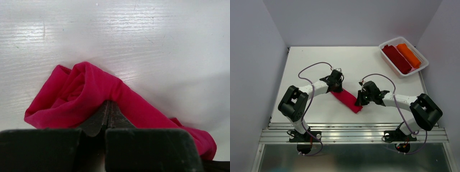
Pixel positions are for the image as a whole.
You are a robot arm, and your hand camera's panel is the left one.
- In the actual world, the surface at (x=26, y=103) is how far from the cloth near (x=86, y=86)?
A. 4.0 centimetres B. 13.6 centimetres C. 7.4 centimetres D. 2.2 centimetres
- C
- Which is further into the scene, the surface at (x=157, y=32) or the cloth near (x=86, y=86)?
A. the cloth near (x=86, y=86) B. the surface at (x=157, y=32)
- B
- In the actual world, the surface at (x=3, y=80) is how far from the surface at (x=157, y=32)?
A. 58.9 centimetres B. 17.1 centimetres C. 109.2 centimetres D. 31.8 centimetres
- B
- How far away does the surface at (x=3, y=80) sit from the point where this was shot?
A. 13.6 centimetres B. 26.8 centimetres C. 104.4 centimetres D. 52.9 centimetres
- A
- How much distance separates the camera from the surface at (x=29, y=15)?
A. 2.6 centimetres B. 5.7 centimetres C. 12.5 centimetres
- C
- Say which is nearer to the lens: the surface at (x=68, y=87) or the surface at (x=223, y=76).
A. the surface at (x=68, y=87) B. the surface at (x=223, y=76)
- A
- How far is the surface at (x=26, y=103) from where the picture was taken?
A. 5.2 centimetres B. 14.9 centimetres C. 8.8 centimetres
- B
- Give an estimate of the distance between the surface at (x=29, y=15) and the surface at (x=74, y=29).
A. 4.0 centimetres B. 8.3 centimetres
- A
